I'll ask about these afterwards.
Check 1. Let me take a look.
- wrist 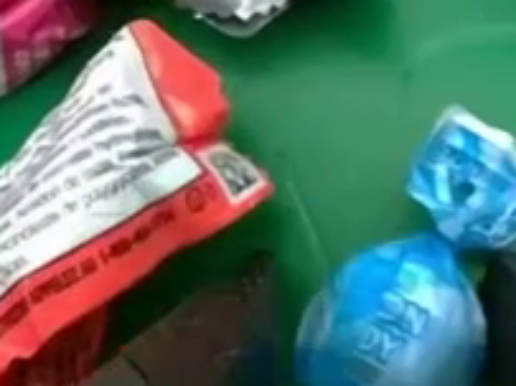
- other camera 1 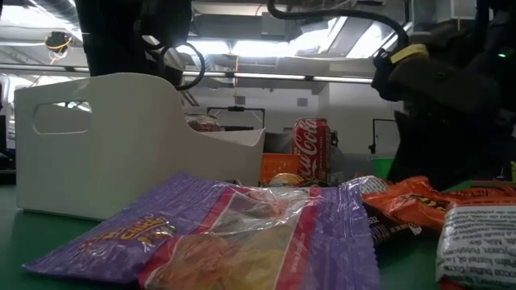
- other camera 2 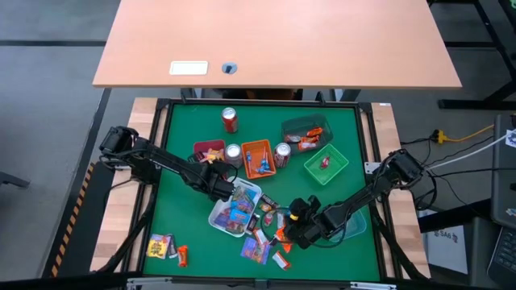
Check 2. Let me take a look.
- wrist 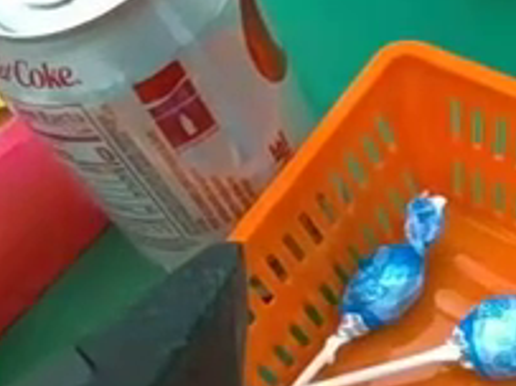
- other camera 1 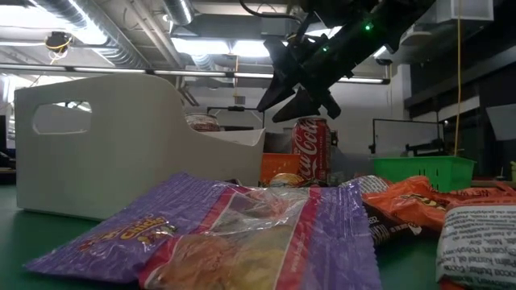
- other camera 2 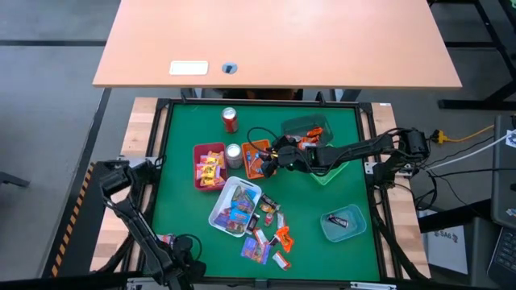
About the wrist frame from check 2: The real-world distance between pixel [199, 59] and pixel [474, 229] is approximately 10.6 cm.
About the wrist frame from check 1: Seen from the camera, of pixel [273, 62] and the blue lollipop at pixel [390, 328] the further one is pixel [273, 62].
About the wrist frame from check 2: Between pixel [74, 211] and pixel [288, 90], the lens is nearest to pixel [288, 90].
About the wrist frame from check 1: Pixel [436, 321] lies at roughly 9.7 cm from the camera.
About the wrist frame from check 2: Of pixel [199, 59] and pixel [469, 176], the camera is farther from pixel [469, 176].
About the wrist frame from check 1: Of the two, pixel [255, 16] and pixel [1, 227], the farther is pixel [255, 16].
